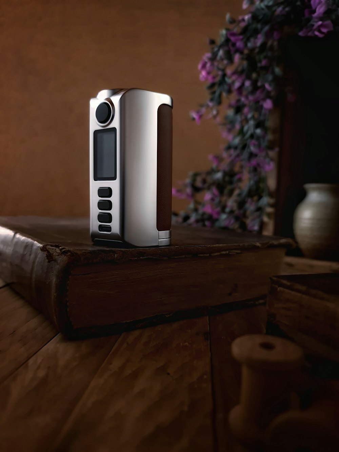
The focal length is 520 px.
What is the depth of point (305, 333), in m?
0.242
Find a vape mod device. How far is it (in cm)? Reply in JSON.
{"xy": [130, 167], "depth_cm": 29.3}
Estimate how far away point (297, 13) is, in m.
0.455
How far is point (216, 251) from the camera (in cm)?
31.3
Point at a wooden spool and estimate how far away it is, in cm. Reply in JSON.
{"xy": [261, 383], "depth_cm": 19.5}
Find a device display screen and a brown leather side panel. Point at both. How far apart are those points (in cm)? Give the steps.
Device display screen: pixel (105, 154), depth: about 30.4 cm
Brown leather side panel: pixel (164, 168), depth: about 31.0 cm
Difference across the image: about 3.5 cm
Depth difference = 31.0 - 30.4 = 0.6 cm
Distance = sqrt(difference across the image^2 + depth difference^2) = sqrt(3.5^2 + 0.6^2) = 3.6 cm
